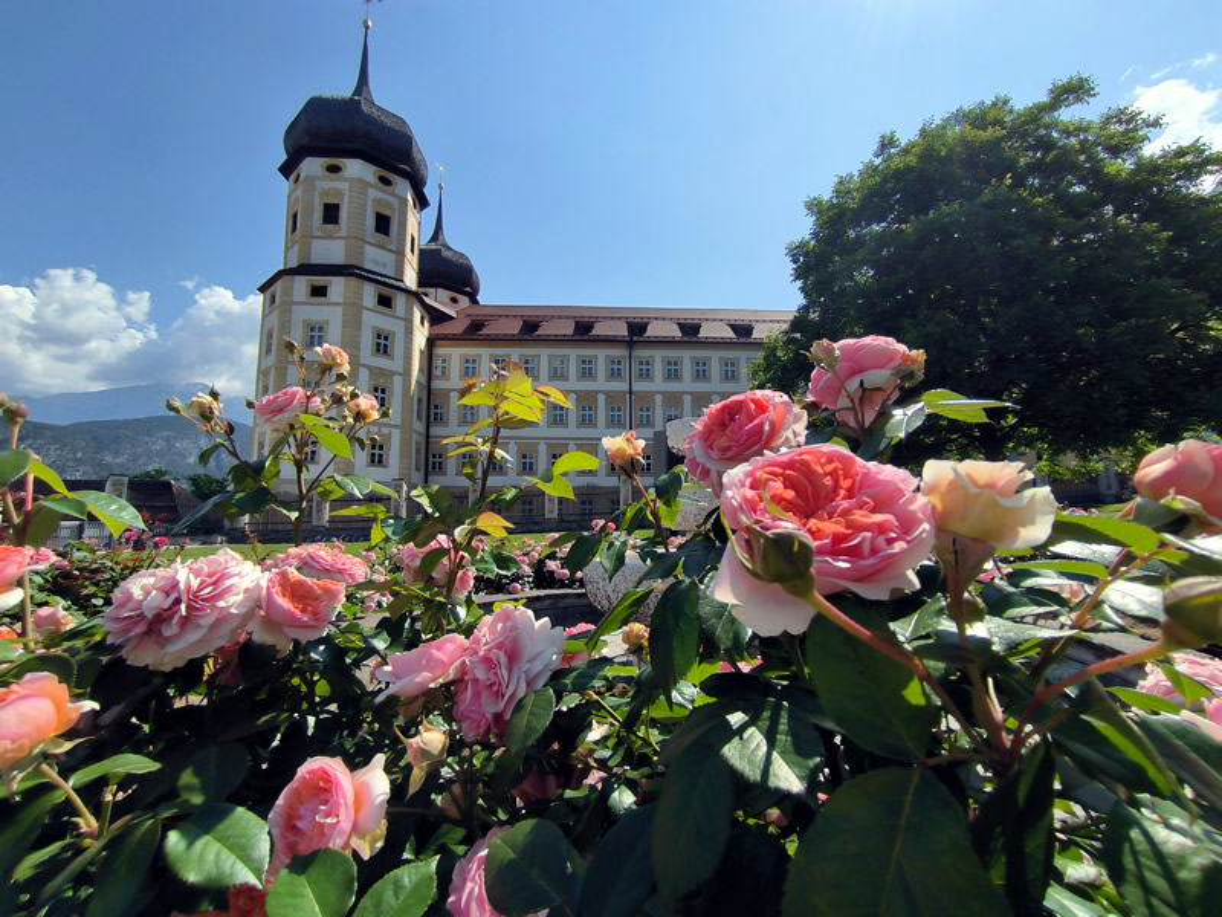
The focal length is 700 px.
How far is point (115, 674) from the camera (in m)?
0.357
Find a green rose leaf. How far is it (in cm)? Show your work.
Location: (219, 847)
Edges: (165, 852), (271, 844)
Size in the image = √((271 - 165)² + (852 - 844)²) = 106 px
Actual size ≈ 5.1 cm
Distance = focal length × actual size / size in the image = 700 × 5.1 / 106 = 33.7 cm
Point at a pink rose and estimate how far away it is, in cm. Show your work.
Location: (833, 521)
Edges: (723, 555), (931, 506)
Size in the image = √((931 - 723)² + (555 - 506)²) = 214 px
Actual size ≈ 10.1 cm
Distance = focal length × actual size / size in the image = 700 × 10.1 / 214 = 33.0 cm
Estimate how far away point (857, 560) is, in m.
0.331
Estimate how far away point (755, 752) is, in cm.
33.6
